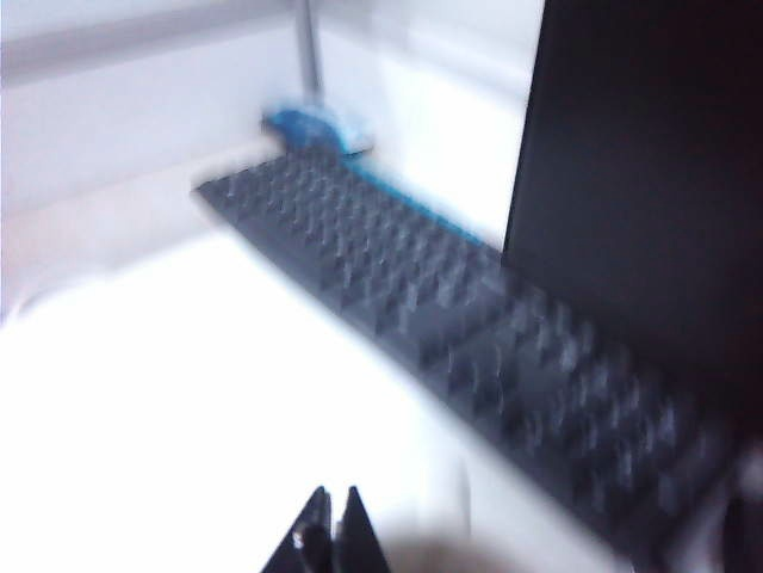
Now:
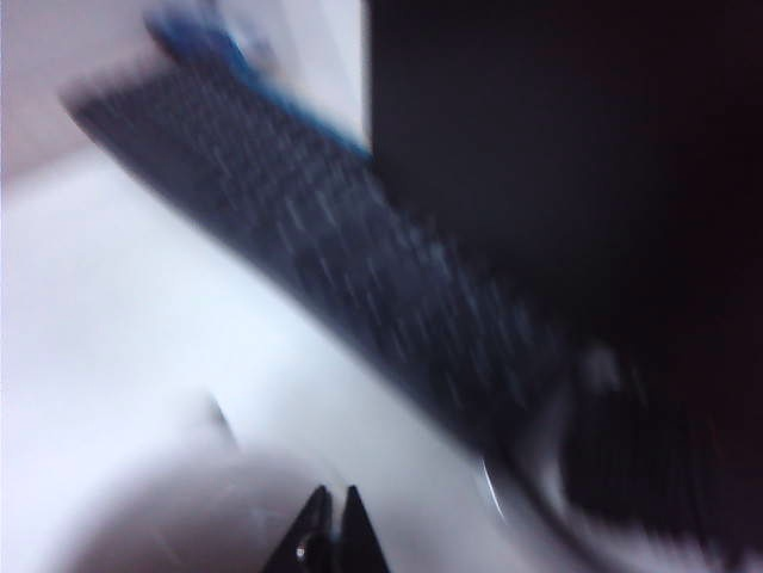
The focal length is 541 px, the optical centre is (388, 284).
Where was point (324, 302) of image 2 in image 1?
[449, 389]
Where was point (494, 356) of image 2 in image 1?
[639, 458]
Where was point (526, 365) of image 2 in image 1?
[676, 471]
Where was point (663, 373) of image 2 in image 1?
out of view
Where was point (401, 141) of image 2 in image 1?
[543, 232]
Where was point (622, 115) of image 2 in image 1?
out of view
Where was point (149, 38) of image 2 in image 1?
[260, 126]
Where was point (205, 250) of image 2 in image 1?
[323, 329]
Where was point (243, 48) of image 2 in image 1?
[348, 135]
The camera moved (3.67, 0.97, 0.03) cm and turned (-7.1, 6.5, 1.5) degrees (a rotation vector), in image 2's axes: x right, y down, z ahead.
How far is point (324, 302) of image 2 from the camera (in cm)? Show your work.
In image 1: (449, 389)
Lens distortion: small
With the camera's turn undone = (449, 389) rotated by (7.1, -6.5, -1.5) degrees = (389, 319)
Parallax in x = 389 - 324 = 65 px
Pixels from centre = 389 - 388 = 1 px
Depth = (focal length * move right - pixels from centre * move ahead) / parallax = (541 * 3.67 - 1 * 0.03) / 65 = (1985.47 - 0.03) / 65 = 1985.44 / 65 = 30.5 cm
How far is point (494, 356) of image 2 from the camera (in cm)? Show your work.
In image 1: (639, 458)
Lens distortion: small
With the camera's turn undone = (639, 458) rotated by (7.1, -6.5, -1.5) degrees = (565, 375)
Parallax in x = 565 - 494 = 71 px
Pixels from centre = 565 - 388 = 177 px
Depth = (focal length * move right - pixels from centre * move ahead) / parallax = (541 * 3.67 - 177 * 0.03) / 71 = (1985.47 - 5.31) / 71 = 1980.16 / 71 = 27.9 cm
